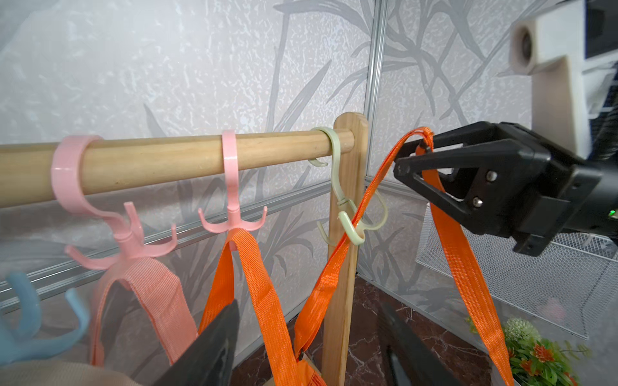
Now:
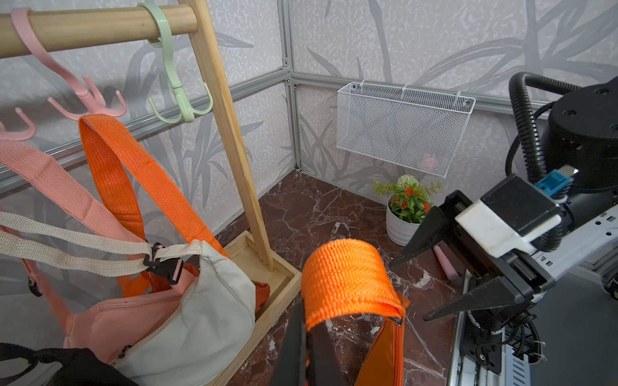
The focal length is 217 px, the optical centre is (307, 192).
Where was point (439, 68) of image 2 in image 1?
hidden
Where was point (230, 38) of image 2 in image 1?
hidden
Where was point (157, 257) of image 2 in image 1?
out of view
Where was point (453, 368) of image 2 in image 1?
out of view
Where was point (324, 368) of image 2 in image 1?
on the gripper
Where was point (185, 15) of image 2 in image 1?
[347, 139]
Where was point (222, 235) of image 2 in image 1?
hidden
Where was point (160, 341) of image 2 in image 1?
out of view
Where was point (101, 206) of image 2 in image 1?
hidden
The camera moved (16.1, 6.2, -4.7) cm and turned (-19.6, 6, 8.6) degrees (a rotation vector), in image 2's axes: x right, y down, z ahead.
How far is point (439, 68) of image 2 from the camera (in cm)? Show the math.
Same point in image 1: hidden, so can't triangulate
Depth by eye ≈ 58.0 cm
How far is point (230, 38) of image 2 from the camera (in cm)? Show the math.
Same point in image 1: hidden, so can't triangulate
Depth by eye ≈ 61.8 cm
